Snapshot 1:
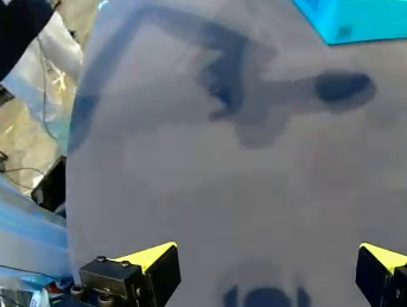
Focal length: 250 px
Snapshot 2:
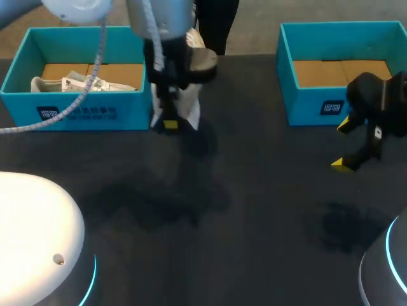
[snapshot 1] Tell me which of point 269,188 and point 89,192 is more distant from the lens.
I think point 89,192.
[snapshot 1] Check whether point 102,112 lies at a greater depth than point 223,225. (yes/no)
yes
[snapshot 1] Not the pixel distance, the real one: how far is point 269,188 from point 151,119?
268 millimetres or so.
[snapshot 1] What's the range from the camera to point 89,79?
Its depth is about 607 millimetres.
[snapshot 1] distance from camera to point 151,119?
Close to 494 millimetres.
